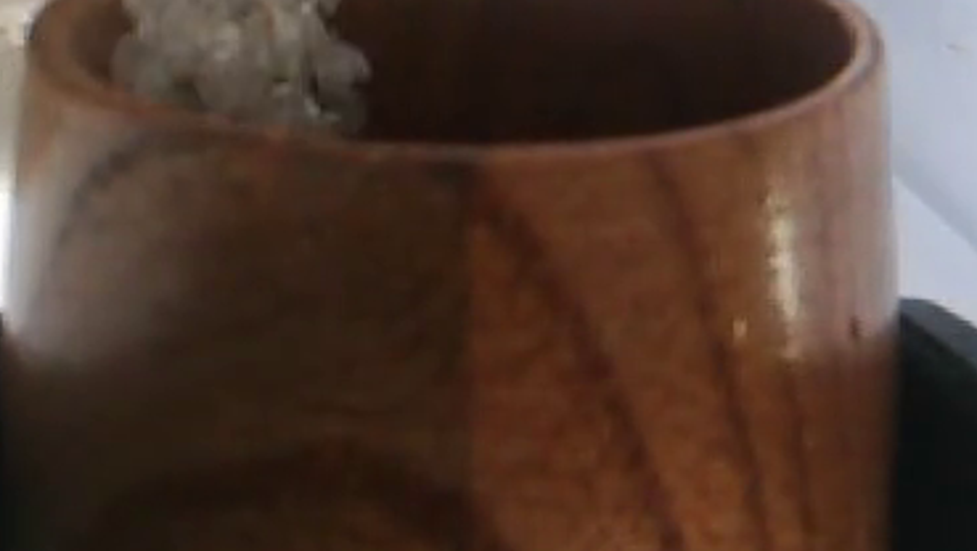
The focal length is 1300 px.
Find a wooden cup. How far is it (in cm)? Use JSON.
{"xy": [446, 446], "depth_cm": 7.7}
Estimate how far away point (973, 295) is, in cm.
54.3
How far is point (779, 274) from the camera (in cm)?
8.5
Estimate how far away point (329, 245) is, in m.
0.077
